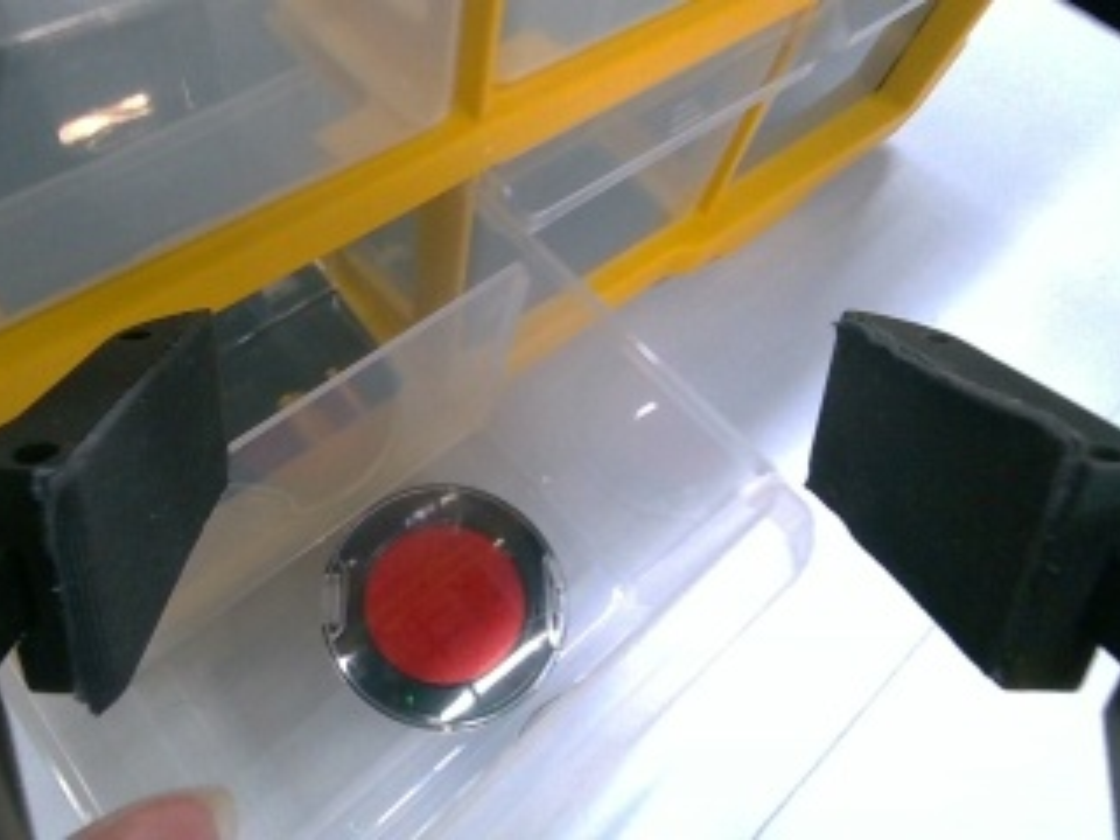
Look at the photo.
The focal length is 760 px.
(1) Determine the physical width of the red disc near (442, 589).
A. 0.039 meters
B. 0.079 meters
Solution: A.
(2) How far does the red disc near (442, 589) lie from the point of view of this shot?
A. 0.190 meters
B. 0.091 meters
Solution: A.
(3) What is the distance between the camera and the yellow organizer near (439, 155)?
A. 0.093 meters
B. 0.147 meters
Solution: B.
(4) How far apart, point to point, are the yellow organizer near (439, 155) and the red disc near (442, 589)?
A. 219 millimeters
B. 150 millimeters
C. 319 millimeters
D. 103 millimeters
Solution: D.
